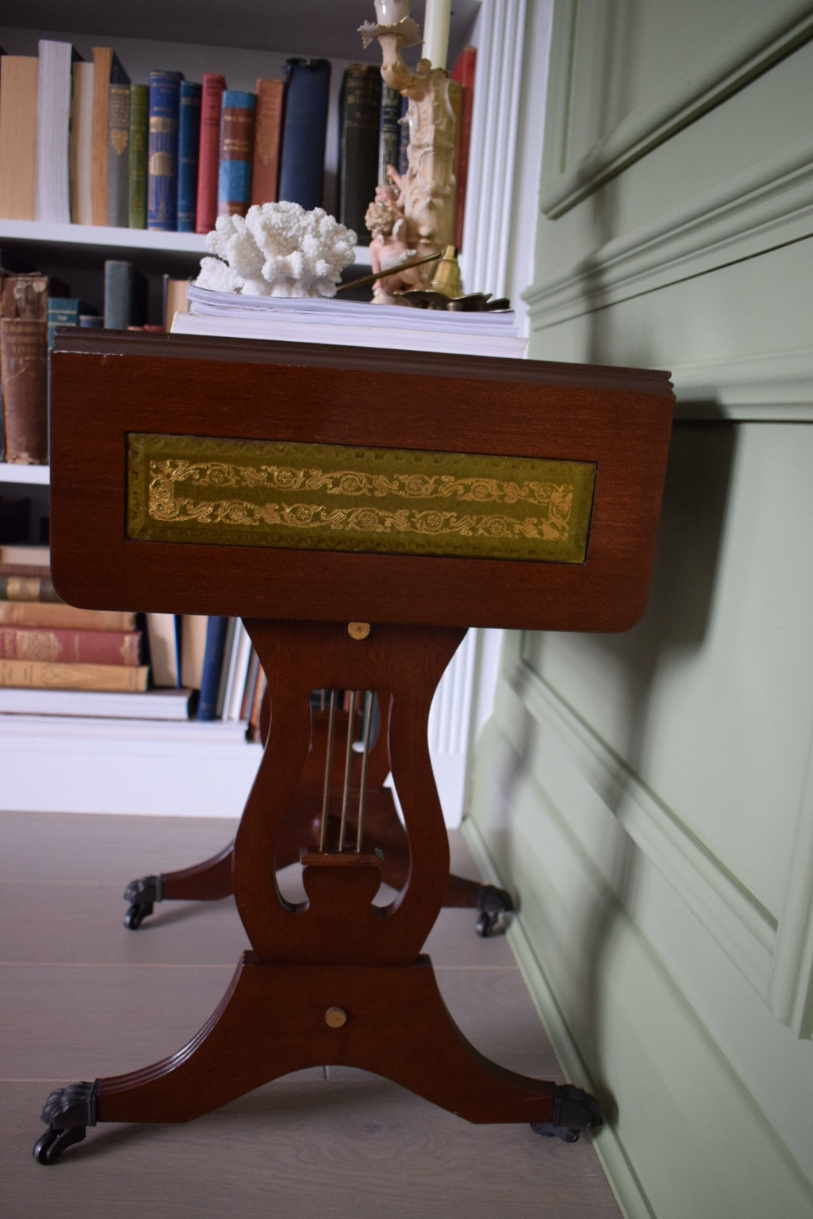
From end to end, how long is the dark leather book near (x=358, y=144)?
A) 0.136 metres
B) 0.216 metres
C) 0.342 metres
B
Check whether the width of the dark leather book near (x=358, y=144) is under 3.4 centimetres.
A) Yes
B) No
B
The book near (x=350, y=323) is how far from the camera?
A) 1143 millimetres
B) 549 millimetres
A
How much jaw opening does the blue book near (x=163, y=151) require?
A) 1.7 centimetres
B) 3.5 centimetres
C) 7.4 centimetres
B
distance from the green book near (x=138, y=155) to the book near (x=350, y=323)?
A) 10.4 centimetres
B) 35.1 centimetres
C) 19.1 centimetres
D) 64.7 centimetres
D
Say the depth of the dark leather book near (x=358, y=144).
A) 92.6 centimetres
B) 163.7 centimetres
B
